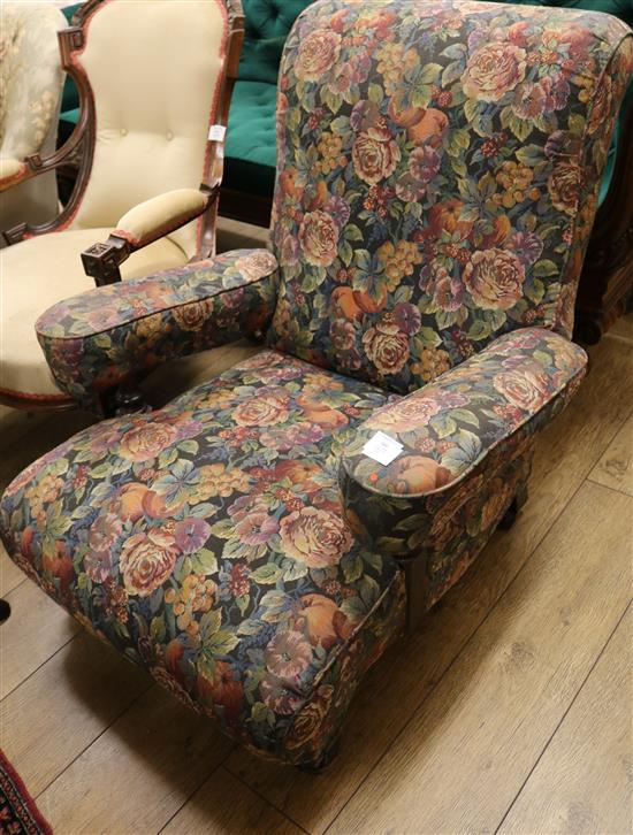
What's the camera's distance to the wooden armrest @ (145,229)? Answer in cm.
The distance from the camera to the wooden armrest @ (145,229) is 244 cm.

